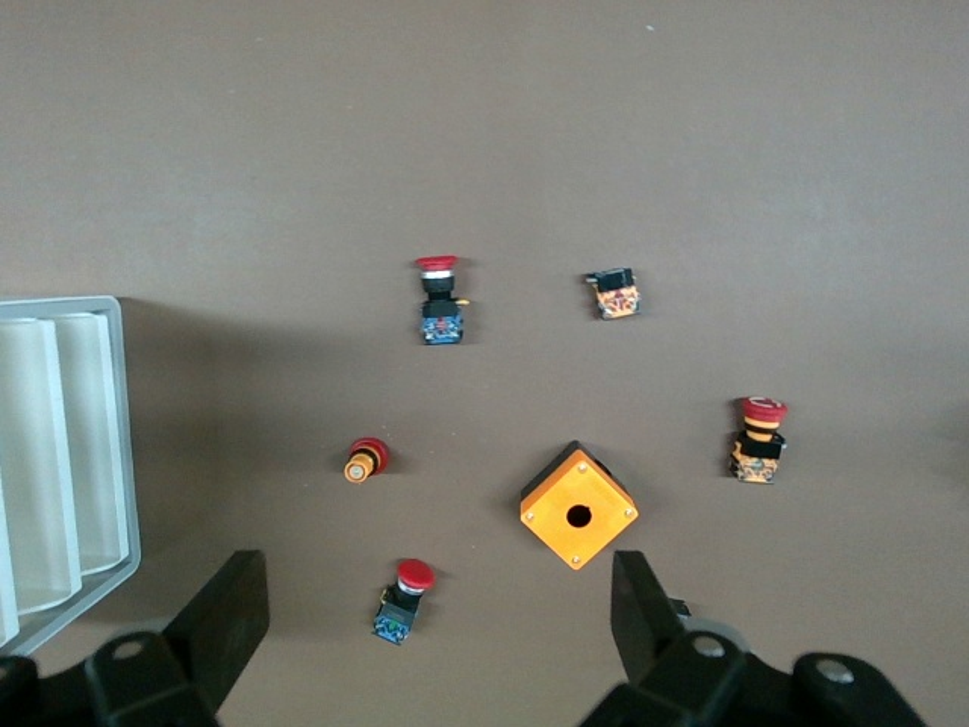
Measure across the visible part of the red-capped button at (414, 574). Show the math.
Real span ≈ 3.6 cm
Edges: (399, 569), (433, 580)
Apparent span = √((433 - 399)² + (580 - 569)²) = 36 px
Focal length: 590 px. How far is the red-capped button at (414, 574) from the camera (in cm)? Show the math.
Distance from the camera = focal length · real span / apparent span = 590 · 3.6 / 36 = 59.0 cm
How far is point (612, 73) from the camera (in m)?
0.504
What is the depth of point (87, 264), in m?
0.559
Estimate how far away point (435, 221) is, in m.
0.534
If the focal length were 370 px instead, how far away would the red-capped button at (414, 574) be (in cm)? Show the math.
Distance from the camera = focal length · real span / apparent span = 370 · 3.6 / 36 = 37.0 cm
